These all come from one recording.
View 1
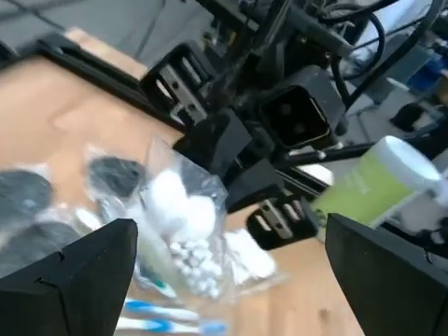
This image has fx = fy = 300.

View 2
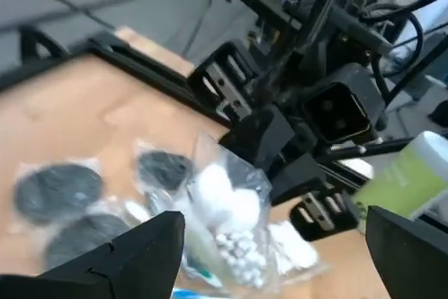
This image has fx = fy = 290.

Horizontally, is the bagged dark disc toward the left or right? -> left
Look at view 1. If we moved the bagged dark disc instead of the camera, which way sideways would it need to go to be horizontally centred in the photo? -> right
